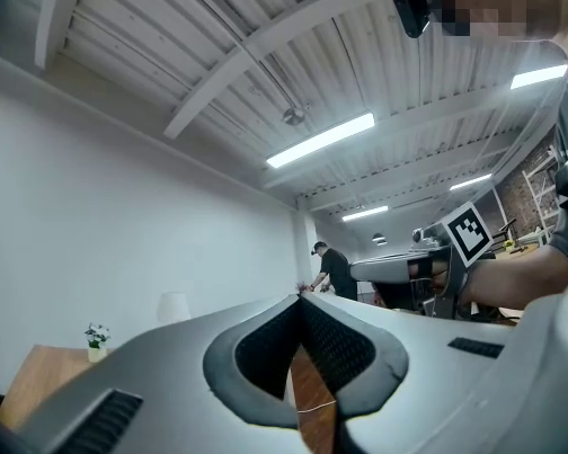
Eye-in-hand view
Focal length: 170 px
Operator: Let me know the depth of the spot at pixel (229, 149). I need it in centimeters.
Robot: Approximately 183.7 centimeters
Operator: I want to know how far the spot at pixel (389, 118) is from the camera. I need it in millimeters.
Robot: Approximately 1371 millimeters
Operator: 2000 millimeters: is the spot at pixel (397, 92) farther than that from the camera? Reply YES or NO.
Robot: NO
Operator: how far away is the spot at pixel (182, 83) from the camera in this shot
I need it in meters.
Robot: Approximately 1.003 meters
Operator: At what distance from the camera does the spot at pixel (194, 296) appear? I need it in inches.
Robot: Approximately 56.8 inches
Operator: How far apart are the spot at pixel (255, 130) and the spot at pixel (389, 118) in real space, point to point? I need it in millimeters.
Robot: Approximately 1463 millimeters
